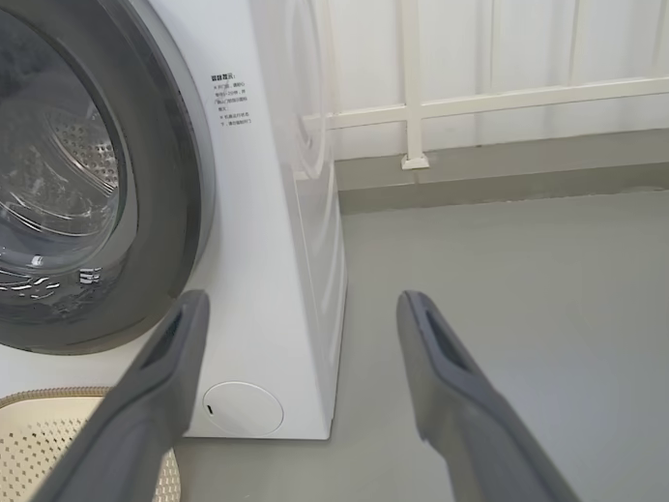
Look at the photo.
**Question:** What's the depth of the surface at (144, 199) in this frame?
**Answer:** 0.413 m.

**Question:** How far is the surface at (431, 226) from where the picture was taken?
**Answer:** 1.151 m.

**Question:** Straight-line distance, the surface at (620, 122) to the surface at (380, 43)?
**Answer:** 0.674 m.

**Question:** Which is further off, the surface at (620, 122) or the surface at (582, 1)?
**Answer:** The surface at (620, 122).

